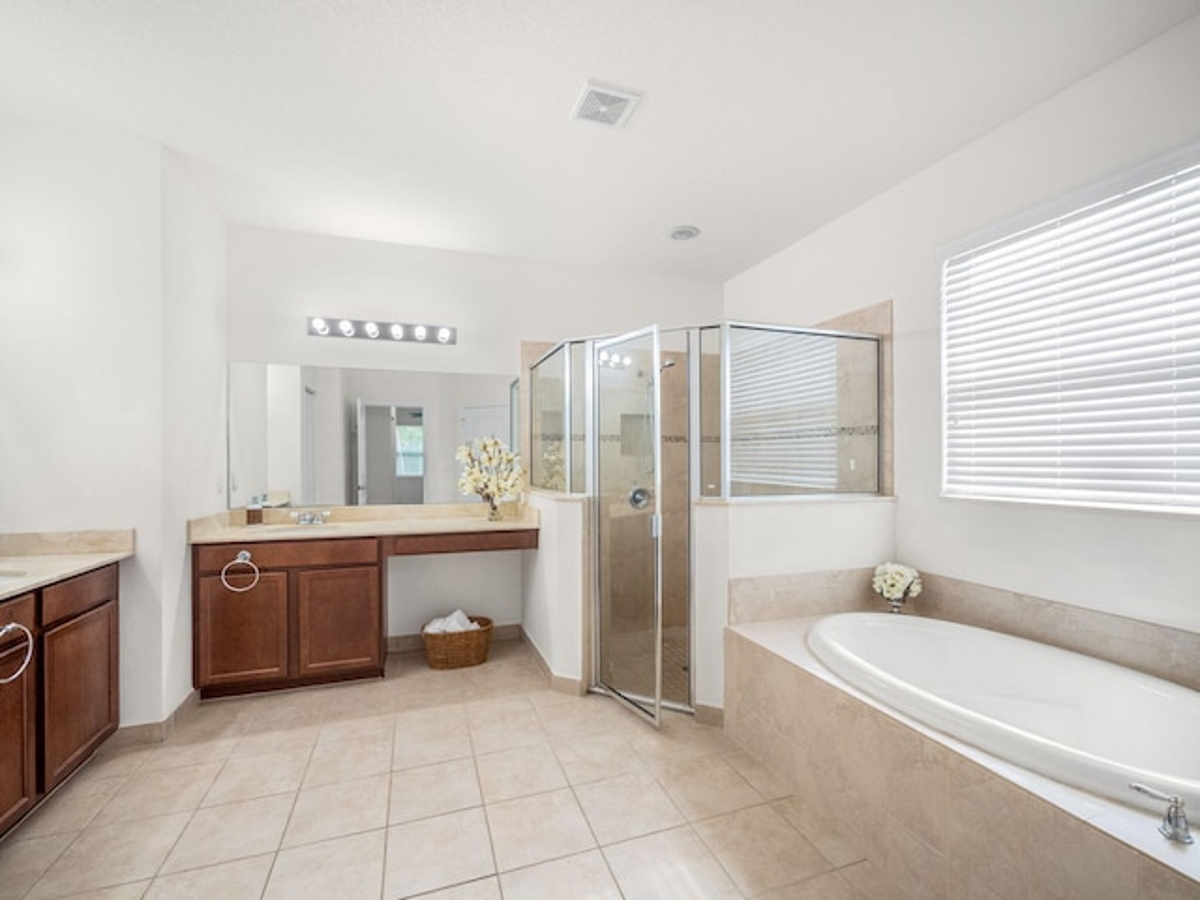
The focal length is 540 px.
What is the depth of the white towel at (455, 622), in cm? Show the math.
Edges: (422, 631), (478, 624)
Actual size: about 34.7 cm
Size in the image = sqrt((478 - 422)^2 + (631 - 624)^2) = 56 px
Distance = focal length * actual size / size in the image = 540 * 34.7 / 56 = 334.6 cm
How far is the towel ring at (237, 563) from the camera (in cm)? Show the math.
Edges: (221, 585), (251, 556)
Actual size: about 21.0 cm
Size in the image = sqrt((251 - 221)^2 + (585 - 556)^2) = 42 px
Distance = focal length * actual size / size in the image = 540 * 21.0 / 42 = 270.0 cm
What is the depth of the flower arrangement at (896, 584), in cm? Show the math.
Edges: (871, 586), (922, 586)
Actual size: about 24.5 cm
Size in the image = 922 - 871 = 51 px
Distance = focal length * actual size / size in the image = 540 * 24.5 / 51 = 259.4 cm
